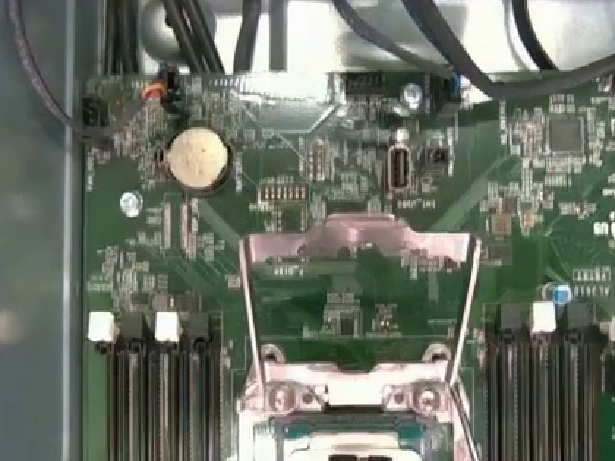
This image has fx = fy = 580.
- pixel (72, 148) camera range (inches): 8
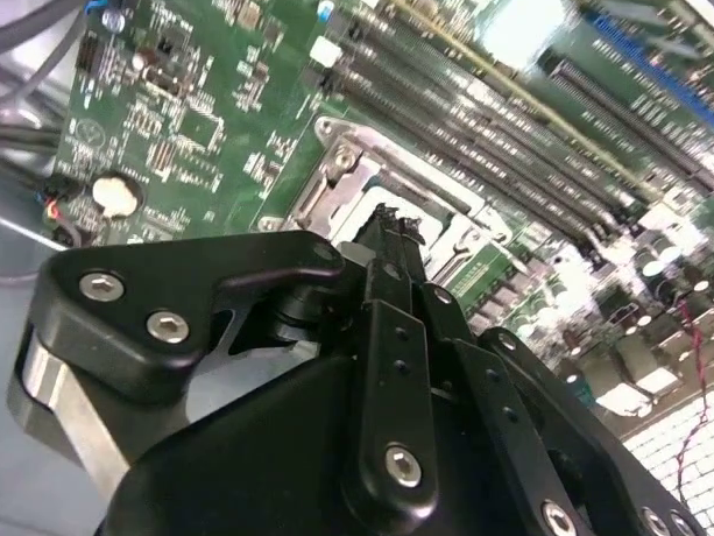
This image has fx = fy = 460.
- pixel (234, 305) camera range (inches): 4
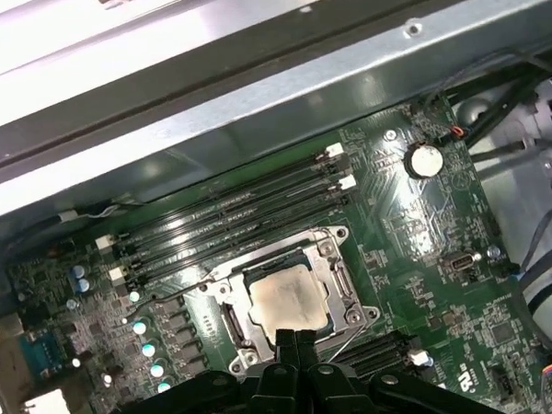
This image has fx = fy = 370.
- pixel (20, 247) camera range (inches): 8
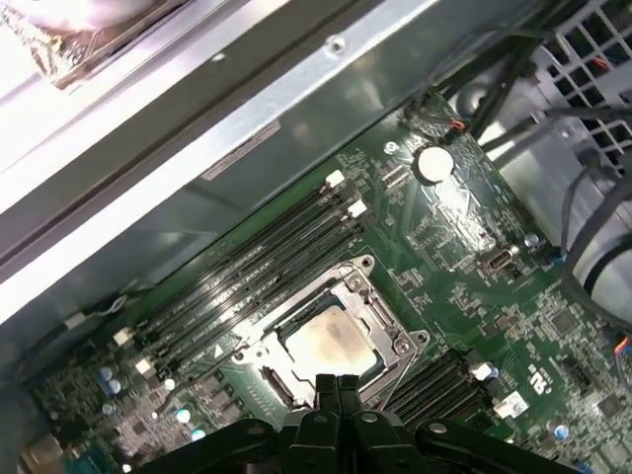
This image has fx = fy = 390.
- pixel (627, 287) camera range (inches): 10
